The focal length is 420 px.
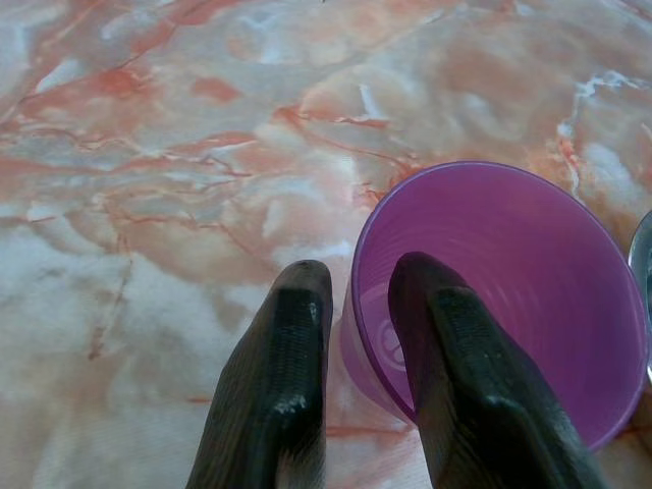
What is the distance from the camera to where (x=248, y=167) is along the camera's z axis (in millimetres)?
212

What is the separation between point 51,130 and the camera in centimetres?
20.5

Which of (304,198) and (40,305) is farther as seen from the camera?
(304,198)

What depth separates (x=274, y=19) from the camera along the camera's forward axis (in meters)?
0.283

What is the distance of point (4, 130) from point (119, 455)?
16.5 centimetres

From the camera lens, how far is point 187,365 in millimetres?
157

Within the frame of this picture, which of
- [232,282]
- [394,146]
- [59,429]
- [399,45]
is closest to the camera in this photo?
[59,429]

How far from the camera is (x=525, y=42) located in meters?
0.326

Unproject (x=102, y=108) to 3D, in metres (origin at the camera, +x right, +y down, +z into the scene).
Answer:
(-0.121, -0.069, 0.218)

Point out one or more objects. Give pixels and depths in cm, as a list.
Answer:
- purple cup (509, 295): 14.7 cm

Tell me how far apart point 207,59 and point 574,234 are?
0.223m

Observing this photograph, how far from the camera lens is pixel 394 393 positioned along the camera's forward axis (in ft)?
0.317

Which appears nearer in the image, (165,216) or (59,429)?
(59,429)

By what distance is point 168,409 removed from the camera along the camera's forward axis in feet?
0.487

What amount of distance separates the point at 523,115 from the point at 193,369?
253mm

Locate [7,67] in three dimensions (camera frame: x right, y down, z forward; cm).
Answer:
(-17.4, -9.2, 22.2)

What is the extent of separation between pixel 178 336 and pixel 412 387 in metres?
0.108

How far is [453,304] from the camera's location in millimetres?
71
